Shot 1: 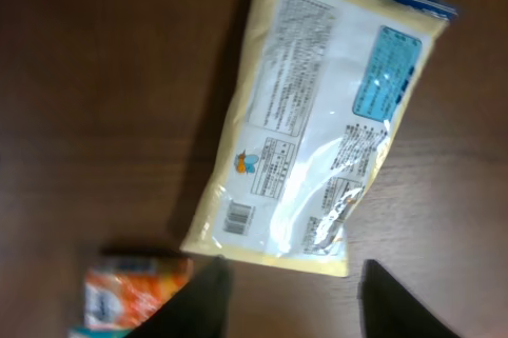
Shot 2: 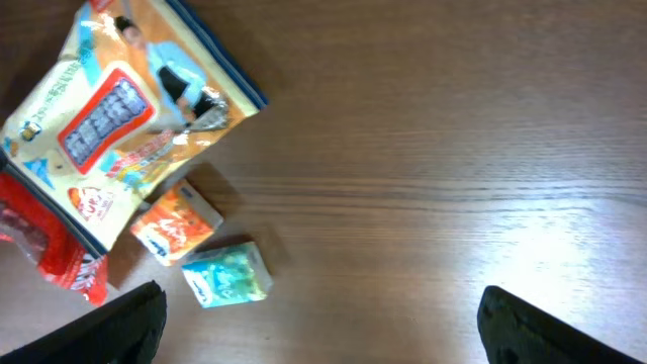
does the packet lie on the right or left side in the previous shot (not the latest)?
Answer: right
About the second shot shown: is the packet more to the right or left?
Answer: left
